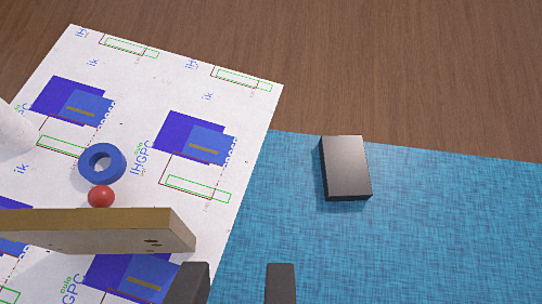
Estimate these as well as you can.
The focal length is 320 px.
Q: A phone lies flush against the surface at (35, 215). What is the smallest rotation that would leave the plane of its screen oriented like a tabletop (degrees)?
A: 0
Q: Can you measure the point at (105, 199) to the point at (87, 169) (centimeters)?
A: 6
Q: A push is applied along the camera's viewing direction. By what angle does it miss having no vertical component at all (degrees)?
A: 64
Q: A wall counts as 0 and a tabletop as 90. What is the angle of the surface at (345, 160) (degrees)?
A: 90
